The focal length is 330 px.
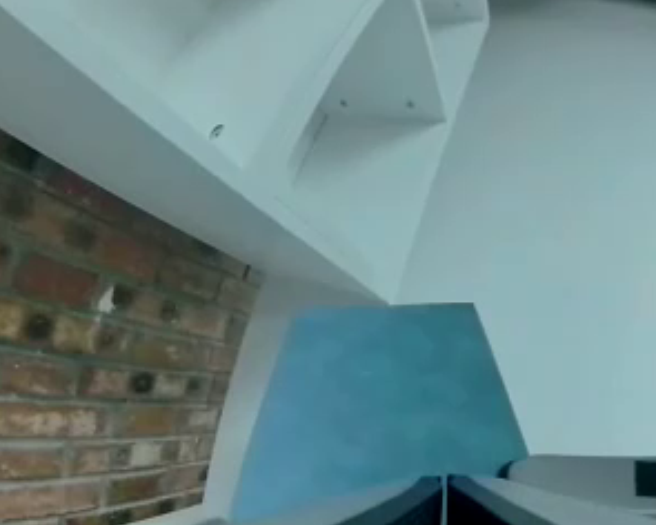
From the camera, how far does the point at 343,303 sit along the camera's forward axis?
1.684 ft

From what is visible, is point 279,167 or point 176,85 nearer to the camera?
point 279,167

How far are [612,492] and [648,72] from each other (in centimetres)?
128.0

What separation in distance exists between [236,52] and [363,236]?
0.298 m

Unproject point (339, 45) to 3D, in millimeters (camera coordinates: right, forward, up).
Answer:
(-1, 283, 189)

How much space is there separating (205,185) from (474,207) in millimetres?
722

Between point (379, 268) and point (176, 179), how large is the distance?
11.98 inches

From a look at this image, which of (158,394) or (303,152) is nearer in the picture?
(158,394)

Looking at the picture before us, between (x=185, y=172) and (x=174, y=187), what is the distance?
58mm

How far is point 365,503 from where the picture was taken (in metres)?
0.080

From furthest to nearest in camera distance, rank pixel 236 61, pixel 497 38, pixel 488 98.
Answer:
pixel 497 38
pixel 488 98
pixel 236 61

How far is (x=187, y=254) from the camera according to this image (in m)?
0.557

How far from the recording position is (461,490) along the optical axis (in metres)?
0.079

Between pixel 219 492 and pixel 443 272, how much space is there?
663mm

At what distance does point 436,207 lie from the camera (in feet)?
2.815

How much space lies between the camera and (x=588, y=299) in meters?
0.587

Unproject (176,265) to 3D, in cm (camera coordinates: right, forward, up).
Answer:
(-23.5, 54.2, -0.2)

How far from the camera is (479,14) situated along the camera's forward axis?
0.583 metres

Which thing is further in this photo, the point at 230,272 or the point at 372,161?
the point at 230,272

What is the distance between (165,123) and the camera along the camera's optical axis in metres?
0.186

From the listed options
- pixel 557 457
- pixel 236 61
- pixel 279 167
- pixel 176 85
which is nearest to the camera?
pixel 557 457

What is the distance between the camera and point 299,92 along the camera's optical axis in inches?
10.31

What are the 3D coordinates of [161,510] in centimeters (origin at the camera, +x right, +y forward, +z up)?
(-33.7, 52.8, -42.2)
